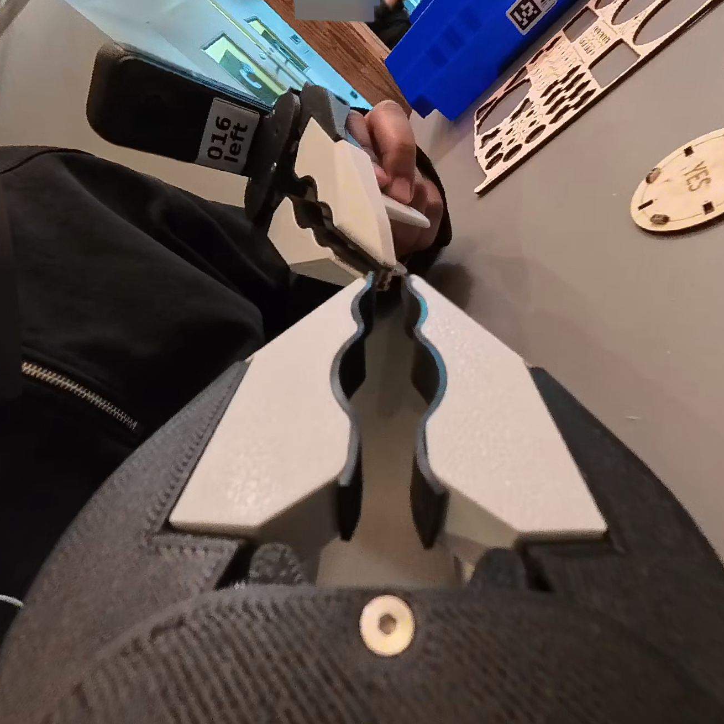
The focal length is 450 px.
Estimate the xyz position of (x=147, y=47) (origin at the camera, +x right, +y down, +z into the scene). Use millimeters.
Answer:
(-1673, -2490, 3380)

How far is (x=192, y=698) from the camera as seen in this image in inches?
1.94

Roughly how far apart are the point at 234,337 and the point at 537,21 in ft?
1.39

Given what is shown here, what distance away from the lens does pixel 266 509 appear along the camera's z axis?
0.07 meters

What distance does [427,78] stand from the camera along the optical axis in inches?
18.09

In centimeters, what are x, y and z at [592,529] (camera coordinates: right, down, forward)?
(3.3, 2.3, 6.5)

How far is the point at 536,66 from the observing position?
1.221 ft

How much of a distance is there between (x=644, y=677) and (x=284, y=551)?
0.142 feet

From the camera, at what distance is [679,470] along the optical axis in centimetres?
12.4

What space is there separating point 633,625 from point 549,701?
0.053 ft

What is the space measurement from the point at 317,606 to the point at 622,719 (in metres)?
0.03

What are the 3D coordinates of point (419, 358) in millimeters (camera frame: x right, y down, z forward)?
(14, -2, 104)

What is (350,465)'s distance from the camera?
75mm

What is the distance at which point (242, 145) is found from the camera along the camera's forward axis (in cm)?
25.1

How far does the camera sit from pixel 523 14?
39.8 centimetres

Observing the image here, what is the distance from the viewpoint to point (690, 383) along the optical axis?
0.433 feet
